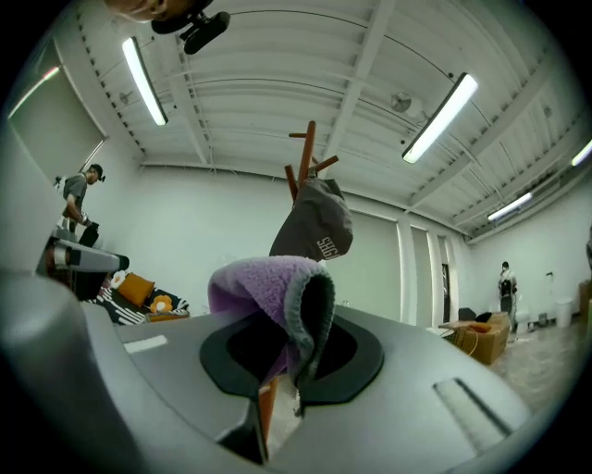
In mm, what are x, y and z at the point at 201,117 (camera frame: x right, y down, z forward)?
(-1277, -1541, 1325)

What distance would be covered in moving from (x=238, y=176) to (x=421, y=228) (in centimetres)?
364.7

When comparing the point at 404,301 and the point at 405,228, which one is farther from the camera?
the point at 405,228

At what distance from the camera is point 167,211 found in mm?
1710

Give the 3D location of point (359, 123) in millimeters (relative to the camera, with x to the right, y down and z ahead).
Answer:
(716, -1240, 1276)

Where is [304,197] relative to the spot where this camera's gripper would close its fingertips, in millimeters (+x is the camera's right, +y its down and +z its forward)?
(22, -115, 139)

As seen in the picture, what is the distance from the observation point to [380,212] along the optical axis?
226.3 cm

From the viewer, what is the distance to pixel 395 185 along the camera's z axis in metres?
2.00

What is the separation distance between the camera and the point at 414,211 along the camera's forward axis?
2186 millimetres

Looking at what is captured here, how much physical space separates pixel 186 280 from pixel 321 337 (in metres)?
2.04

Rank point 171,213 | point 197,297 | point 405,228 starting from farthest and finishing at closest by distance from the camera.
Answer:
point 405,228
point 171,213
point 197,297

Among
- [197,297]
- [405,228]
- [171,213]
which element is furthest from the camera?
[405,228]

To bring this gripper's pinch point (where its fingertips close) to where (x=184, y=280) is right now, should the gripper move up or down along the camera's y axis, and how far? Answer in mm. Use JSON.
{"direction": "down", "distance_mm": 564}

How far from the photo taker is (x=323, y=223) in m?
0.23

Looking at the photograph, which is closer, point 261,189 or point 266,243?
point 266,243

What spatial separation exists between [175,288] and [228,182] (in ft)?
5.63

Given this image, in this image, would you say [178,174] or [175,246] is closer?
[175,246]

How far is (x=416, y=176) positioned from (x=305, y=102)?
194.6cm

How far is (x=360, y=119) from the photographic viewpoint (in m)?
1.23

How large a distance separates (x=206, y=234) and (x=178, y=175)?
142.3 centimetres

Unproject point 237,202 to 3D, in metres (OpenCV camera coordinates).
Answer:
(-0.877, -0.442, 1.947)

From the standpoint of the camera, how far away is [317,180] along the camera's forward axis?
289mm

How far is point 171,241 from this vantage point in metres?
1.57

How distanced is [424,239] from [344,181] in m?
2.14

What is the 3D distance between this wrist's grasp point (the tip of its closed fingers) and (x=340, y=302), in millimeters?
1852

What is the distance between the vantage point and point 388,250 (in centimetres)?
208.5

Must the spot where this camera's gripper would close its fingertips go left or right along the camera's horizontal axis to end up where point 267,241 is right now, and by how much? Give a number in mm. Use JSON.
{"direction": "left", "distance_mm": 372}
